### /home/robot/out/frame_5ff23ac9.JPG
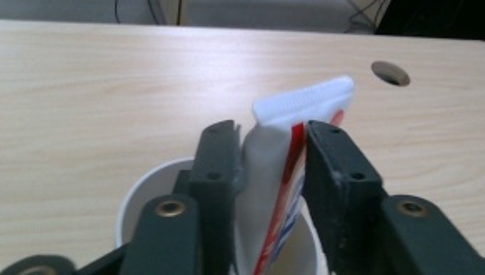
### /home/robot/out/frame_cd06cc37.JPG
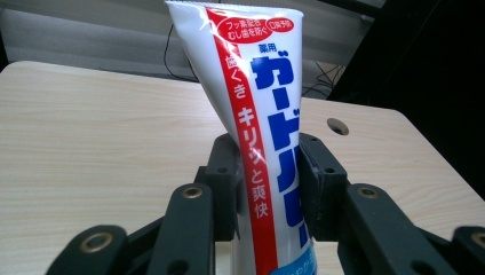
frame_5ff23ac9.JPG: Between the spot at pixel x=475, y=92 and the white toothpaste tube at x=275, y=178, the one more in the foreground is the white toothpaste tube at x=275, y=178.
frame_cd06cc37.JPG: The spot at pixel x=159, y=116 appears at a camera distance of 37.3cm.
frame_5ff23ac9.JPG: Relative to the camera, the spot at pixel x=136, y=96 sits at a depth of 31.8cm.
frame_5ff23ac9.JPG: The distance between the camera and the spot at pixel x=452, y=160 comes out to 34.7cm.
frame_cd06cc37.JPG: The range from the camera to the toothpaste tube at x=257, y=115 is 8.5cm.
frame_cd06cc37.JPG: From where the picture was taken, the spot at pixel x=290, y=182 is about 8.8cm away.
